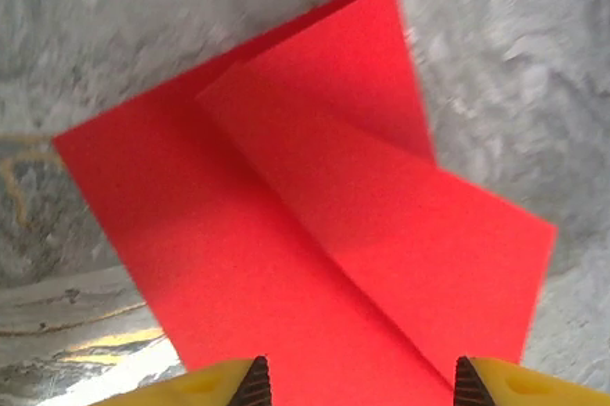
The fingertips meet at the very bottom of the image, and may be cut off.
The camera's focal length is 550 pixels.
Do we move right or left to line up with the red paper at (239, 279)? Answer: left
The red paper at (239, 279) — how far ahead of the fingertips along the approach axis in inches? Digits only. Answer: 1.3
